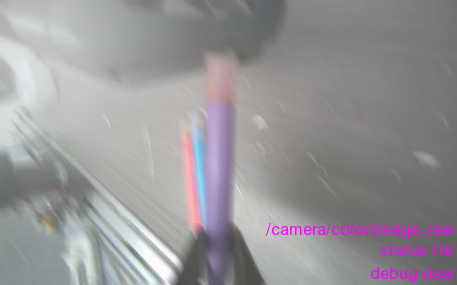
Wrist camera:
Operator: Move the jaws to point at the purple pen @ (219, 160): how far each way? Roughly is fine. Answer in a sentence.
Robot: The offset is 0 cm right and 4 cm up.
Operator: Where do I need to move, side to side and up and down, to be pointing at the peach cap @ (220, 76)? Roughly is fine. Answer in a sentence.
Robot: Move the gripper 0 cm right and 8 cm up.
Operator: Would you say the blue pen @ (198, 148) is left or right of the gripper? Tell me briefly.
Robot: Confirmed: left.
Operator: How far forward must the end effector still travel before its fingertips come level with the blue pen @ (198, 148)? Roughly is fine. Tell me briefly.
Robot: Around 11 cm to go.
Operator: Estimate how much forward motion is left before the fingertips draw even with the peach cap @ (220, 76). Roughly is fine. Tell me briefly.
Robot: 2 cm forward.
